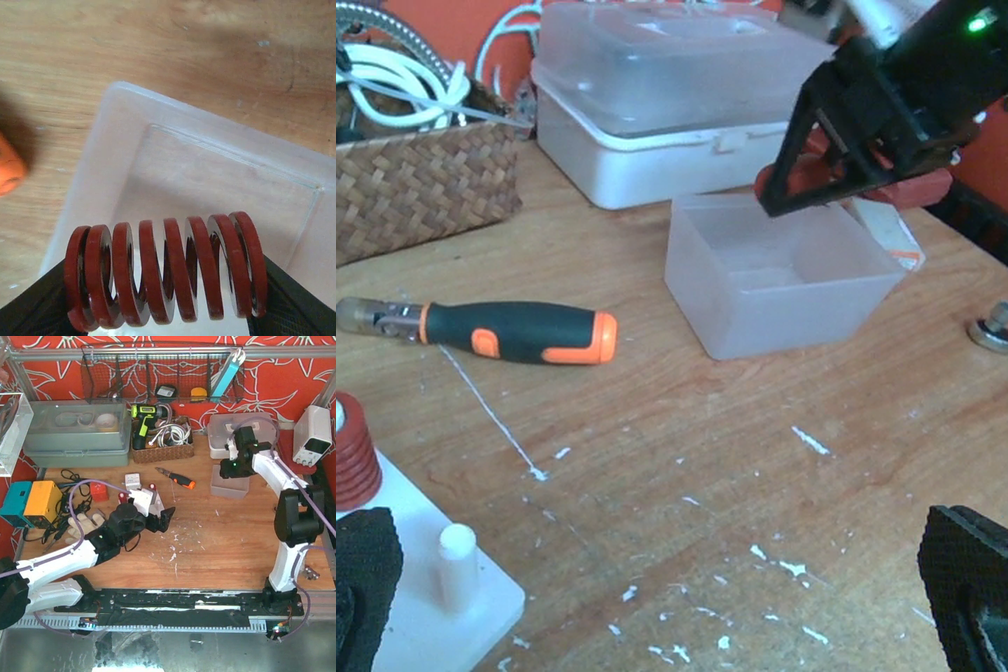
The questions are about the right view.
The range offset of the lidded box located at 661,112 beyond the large spring located at 802,180 is 4.8 inches.
From where the picture was taken, the bare peg located at 456,560 is about 7.3 inches away.
Out of the screwdriver located at 513,332 and the surface at 765,255, closest to the camera is the screwdriver located at 513,332.
Between the bench located at 661,448 and the surface at 494,22, the one lying at greater depth is the surface at 494,22.
